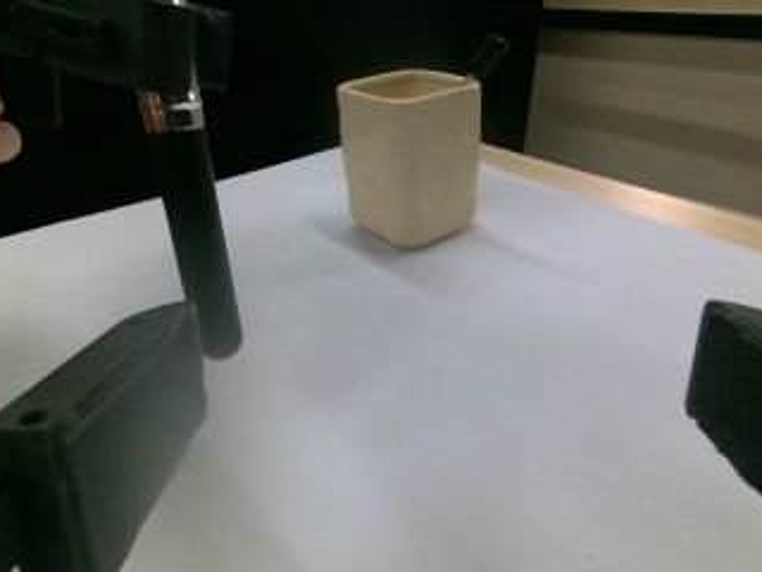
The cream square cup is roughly 10 cm across.
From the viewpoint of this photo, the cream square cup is 32 cm away.
